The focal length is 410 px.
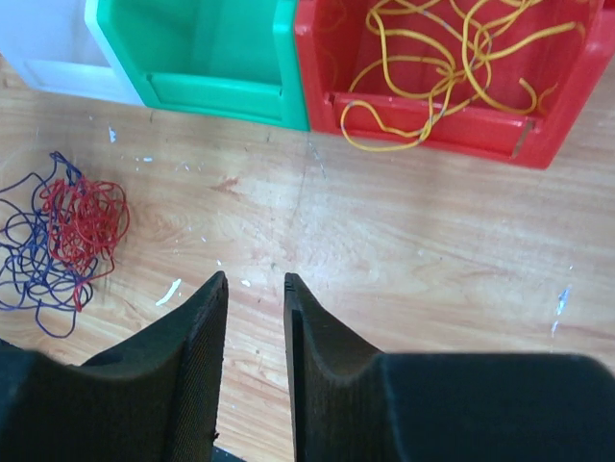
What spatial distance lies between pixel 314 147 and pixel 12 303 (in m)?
0.352

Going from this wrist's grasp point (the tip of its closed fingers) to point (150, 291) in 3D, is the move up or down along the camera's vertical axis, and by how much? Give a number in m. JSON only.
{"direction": "down", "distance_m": 0.030}

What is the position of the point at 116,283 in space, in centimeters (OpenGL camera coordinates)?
(-16.3, -4.5, -34.0)

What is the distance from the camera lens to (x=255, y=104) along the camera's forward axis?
0.783 ft

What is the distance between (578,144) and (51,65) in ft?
1.112

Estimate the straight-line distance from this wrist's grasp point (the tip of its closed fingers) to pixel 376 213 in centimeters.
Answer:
13.1

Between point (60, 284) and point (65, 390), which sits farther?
point (60, 284)

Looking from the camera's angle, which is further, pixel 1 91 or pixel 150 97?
pixel 1 91

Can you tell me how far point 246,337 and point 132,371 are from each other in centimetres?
25.1

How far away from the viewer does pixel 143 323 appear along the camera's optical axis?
335mm

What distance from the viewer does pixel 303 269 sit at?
281 millimetres

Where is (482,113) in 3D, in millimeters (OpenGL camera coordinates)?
(80, 54, -195)

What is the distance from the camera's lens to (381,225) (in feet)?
0.854

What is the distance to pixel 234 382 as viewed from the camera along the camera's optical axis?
12.16 inches

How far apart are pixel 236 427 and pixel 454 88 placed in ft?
0.905

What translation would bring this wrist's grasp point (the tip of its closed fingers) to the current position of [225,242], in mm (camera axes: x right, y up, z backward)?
(-42, 11, -151)

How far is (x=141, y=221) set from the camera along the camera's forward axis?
1.064ft

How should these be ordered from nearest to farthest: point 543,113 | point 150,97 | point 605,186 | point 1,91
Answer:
point 543,113, point 605,186, point 150,97, point 1,91

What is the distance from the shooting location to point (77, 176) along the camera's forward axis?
0.338m

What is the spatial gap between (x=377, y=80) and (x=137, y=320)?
262 millimetres

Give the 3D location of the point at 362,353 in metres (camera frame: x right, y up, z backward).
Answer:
(0.010, -0.023, -0.077)

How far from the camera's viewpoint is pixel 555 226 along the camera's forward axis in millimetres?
229

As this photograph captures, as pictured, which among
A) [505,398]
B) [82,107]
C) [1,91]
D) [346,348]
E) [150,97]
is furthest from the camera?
[1,91]

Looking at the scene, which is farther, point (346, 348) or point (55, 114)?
point (55, 114)

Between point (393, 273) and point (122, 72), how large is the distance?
0.213 metres

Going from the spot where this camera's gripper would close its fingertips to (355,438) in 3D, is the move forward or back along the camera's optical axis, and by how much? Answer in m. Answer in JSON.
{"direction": "back", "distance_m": 0.104}

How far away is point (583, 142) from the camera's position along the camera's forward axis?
22.1 centimetres
